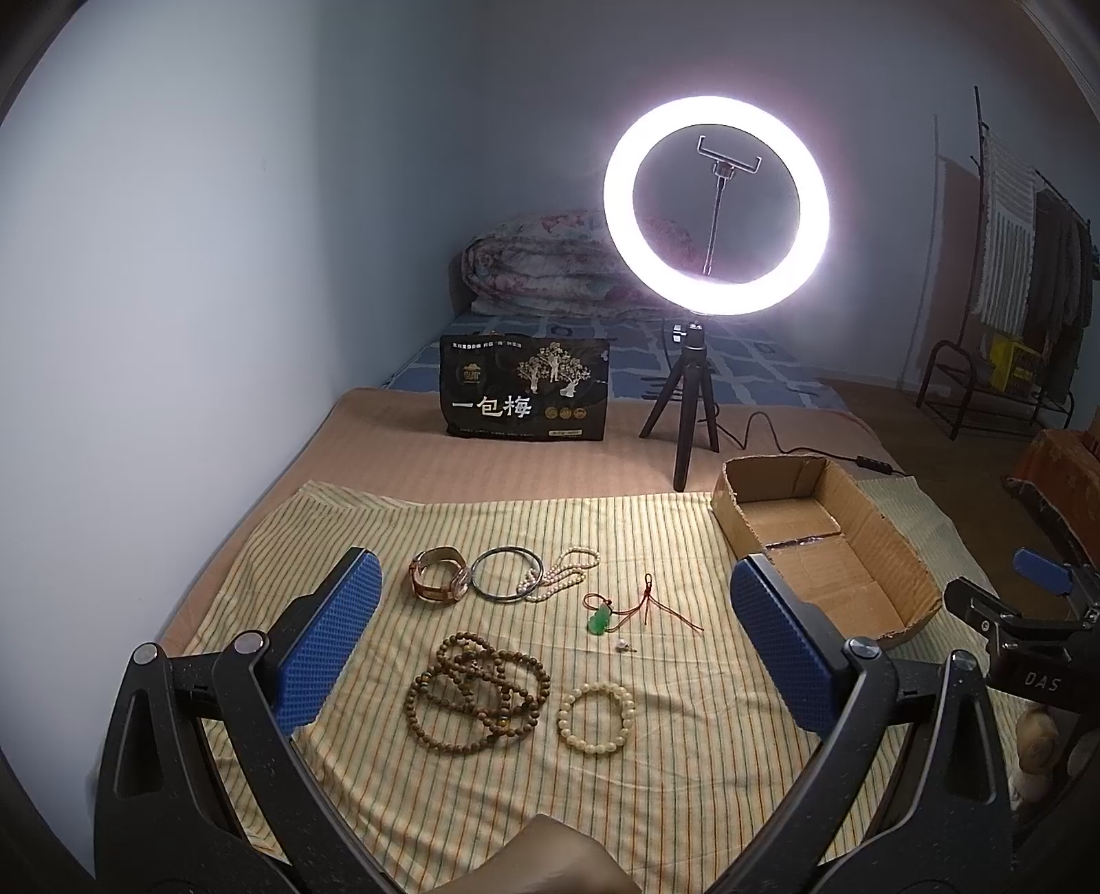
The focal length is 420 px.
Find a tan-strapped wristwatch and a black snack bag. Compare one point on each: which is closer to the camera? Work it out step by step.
Tan-strapped wristwatch: at (452, 591), depth ≈ 35.3 cm
Black snack bag: at (502, 386), depth ≈ 58.5 cm
Depths: 35.3 < 58.5
Closer: tan-strapped wristwatch
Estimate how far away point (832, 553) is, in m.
0.39
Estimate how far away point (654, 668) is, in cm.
30.1
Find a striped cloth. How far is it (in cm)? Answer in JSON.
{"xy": [712, 756], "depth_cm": 22.6}
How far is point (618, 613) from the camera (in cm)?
35.1
